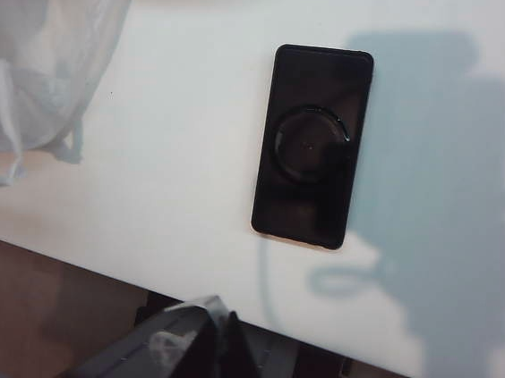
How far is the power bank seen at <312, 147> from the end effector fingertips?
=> About 20.8 cm.
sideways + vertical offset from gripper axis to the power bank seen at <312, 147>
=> Right 4.1 cm and down 6.2 cm.
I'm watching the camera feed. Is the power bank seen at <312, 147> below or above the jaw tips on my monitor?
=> Above.
